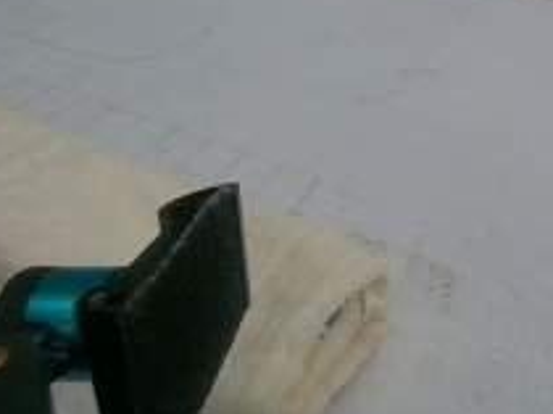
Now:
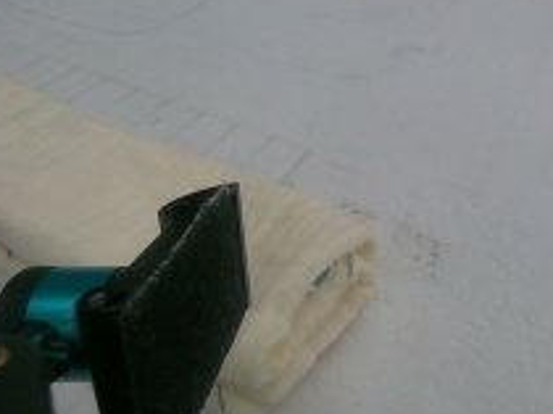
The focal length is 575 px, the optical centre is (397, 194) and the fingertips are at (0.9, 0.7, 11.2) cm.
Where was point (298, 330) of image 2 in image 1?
[311, 373]
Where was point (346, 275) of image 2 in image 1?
[358, 313]
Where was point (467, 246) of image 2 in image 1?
[481, 276]
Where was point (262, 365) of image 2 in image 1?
[273, 412]
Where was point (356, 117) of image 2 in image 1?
[365, 142]
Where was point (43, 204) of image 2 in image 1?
[48, 243]
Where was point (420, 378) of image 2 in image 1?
out of view
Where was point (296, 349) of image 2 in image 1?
[308, 393]
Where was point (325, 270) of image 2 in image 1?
[337, 309]
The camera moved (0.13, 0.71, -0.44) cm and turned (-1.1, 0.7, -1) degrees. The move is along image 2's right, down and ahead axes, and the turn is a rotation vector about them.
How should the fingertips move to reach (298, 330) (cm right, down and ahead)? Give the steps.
In image 1: (311, 373)
Lens distortion: small
With the camera's turn undone = (311, 373) rotated by (1.1, -0.7, 1) degrees = (301, 360)
Shift in y = 360 - 330 = 30 px
Pixels from centre = 360 - 194 = 166 px
Depth = (focal length * move down - pixels from centre * move ahead) / shift = (575 * 0.71 - 166 * (-0.44)) / 30 = (408.25 - (-73.04)) / 30 = 481.29 / 30 = 16.0 cm
Right of the camera = (x - centre x) * depth / focal length = (298 - 397) * 16.0 / 575 = -2.8 cm
Down from the camera = (y - centre y) * depth / focal length = (330 - 194) * 16.0 / 575 = 3.8 cm
From the fingertips = (right, down, depth) - fingertips = (-2.8, 3.8, 16.0) - (0.9, 0.7, 11.2) = (-3.7, 3.1, 4.8) cm
Between the fingers? no
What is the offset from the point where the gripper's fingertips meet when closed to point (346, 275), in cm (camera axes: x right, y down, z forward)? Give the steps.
In image 1: (358, 313)
Lens distortion: small
With the camera's turn undone = (358, 313) rotated by (1.1, -0.7, 1) degrees = (349, 301)
Shift in y = 301 - 275 = 26 px
Pixels from centre = 301 - 194 = 107 px
Depth = (focal length * move down - pixels from centre * move ahead) / shift = (575 * 0.71 - 107 * (-0.44)) / 26 = (408.25 - (-47.08)) / 26 = 455.33 / 26 = 17.5 cm
Right of the camera = (x - centre x) * depth / focal length = (346 - 397) * 17.5 / 575 = -1.6 cm
Down from the camera = (y - centre y) * depth / focal length = (275 - 194) * 17.5 / 575 = 2.5 cm
From the fingertips = (right, down, depth) - fingertips = (-1.6, 2.5, 17.5) - (0.9, 0.7, 11.2) = (-2.5, 1.8, 6.3) cm
Between the fingers? no
